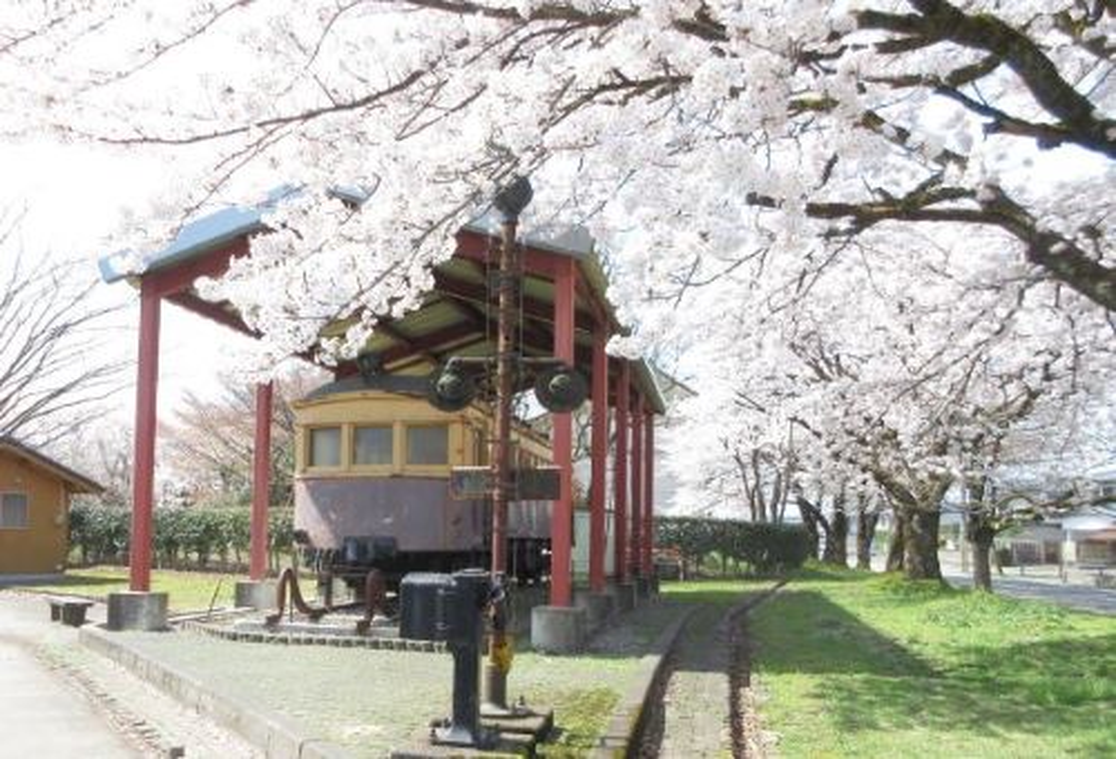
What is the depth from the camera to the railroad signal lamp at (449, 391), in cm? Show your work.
Opposite edges: (428, 389), (476, 389)
True size across the line of sight ≈ 31.3 cm
Size in pixels = 476 - 428 = 48 px
Focal length ≈ 1130 px
Distance from the camera = focal length · true size / size in pixels = 1130 · 31.3 / 48 = 736.9 cm
